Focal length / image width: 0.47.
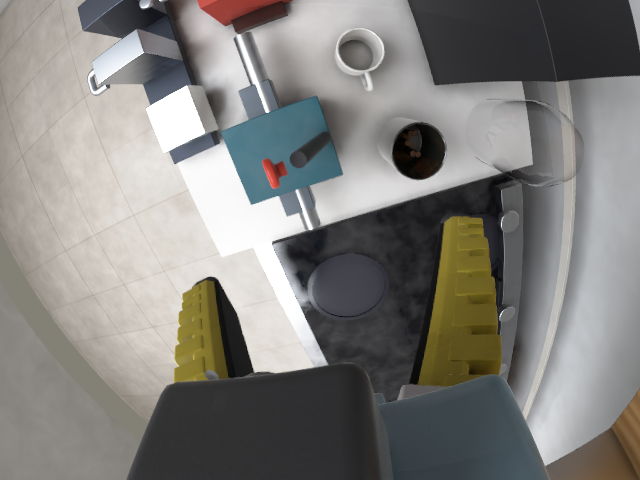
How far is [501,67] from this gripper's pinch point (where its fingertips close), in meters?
0.374

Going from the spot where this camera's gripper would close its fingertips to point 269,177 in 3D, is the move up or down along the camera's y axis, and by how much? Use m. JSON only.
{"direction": "up", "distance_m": 0.083}

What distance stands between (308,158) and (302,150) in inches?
0.48

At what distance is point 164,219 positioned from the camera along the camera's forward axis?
1.653m

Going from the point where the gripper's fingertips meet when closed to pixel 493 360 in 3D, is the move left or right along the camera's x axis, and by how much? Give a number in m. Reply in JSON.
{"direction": "right", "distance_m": 0.035}

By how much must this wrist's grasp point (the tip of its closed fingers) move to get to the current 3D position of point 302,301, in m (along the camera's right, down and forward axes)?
(-0.051, 0.146, 0.639)

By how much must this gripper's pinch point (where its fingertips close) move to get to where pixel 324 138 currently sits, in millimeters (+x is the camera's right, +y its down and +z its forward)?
(2, -167, 289)

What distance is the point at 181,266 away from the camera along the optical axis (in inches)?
70.74

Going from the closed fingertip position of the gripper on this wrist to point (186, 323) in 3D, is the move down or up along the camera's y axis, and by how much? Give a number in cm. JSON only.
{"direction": "down", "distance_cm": 1.9}

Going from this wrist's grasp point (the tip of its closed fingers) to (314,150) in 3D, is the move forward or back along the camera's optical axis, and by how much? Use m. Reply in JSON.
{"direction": "forward", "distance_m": 0.237}

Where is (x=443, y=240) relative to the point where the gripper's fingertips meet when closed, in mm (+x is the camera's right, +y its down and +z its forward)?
(44, -15, -30)

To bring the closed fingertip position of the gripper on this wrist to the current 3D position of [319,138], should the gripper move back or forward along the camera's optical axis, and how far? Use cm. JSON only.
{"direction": "forward", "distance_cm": 27.6}

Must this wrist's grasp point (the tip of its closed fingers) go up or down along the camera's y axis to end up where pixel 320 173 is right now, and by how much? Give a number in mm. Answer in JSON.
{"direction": "up", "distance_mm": 127}

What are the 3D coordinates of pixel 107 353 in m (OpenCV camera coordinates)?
(-2.032, 1.085, 2.238)

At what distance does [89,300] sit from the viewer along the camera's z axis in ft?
6.412

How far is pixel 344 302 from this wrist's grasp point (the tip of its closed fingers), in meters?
0.659

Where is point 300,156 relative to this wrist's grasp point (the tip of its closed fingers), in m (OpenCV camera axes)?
(-0.028, -0.115, 0.208)

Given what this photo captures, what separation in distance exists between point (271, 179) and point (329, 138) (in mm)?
179

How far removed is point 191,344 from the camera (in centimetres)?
9.6
